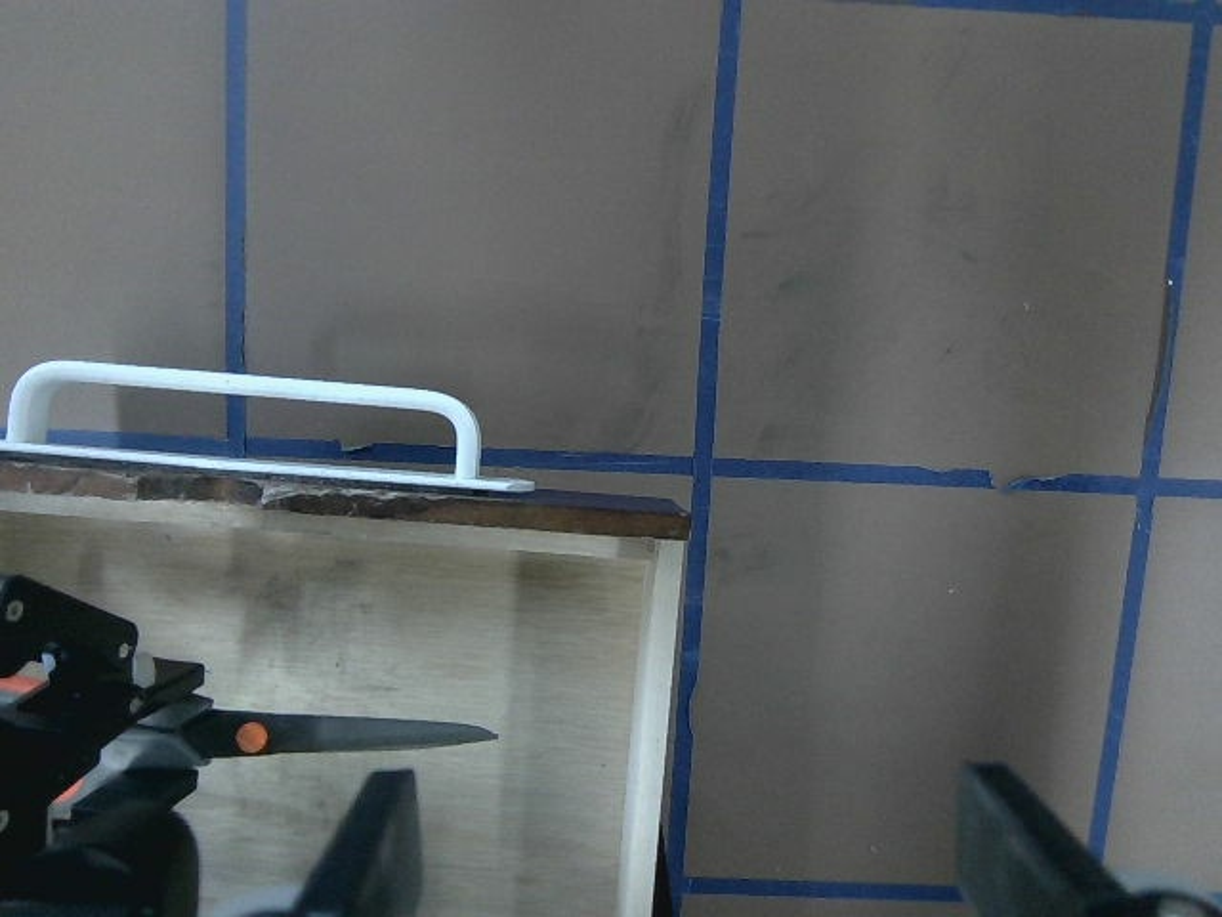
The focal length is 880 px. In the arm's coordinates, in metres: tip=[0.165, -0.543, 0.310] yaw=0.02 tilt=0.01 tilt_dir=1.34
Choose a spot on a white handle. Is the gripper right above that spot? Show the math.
White handle: at (41, 383)
Spot straight below the gripper: (649, 589)
Offset right in the picture ≈ -0.216 m
Offset up in the picture ≈ 0.075 m
Picture right, in the arm's axes = (cos(yaw), sin(yaw)) = (cos(0.02), sin(0.02)) = (1.000, 0.020)
Picture up, in the arm's axes = (-sin(yaw), cos(yaw)) = (-0.020, 1.000)
Move = offset right * picture right + offset up * picture up = -0.216 * (1.000, 0.020) + 0.075 * (-0.020, 1.000) = (-0.217, 0.071) m
Goal = tip + move = (0.165, -0.543) + (-0.217, 0.071) = (-0.052, -0.472) m
Length of the move = sqrt((-0.217)^2 + 0.071^2) = 0.228 m
Lined up (within 0.02 m)? 0.228 >= 0.02, so no
